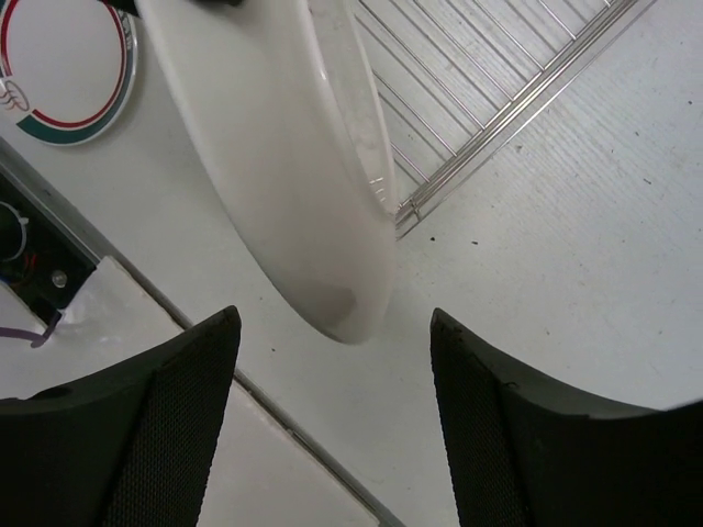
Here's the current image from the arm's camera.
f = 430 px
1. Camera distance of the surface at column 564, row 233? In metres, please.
0.366 m.
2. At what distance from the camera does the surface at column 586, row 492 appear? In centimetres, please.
5.7 cm.
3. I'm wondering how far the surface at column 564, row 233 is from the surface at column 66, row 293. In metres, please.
0.512 m.
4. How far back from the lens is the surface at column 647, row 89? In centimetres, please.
33.4 cm.
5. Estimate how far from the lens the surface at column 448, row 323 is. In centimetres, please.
12.9 cm.
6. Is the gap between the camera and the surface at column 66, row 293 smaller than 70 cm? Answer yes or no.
Yes.
